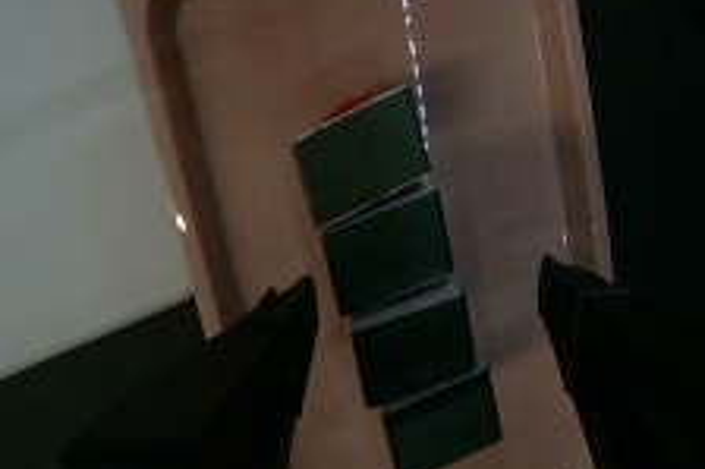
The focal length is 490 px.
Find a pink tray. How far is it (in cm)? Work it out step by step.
Location: (234, 55)
Edge pixels: (194, 278), (600, 176)
Apparent size = sqrt((600 - 194)^2 + (278 - 176)^2) = 419 px
True size: about 15.2 cm
Depth = focal length * true size / apparent size = 490 * 15.2 / 419 = 17.8 cm
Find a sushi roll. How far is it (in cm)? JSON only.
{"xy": [404, 281], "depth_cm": 15.8}
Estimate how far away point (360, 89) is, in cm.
17.7
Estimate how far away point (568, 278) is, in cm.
12.6
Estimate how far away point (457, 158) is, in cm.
18.7
